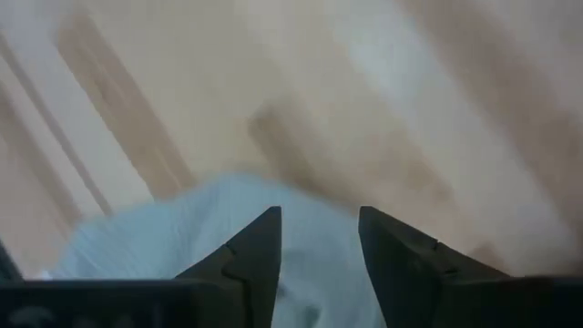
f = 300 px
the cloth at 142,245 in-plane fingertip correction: left 12 cm, down 8 cm
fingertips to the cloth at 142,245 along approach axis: 9 cm
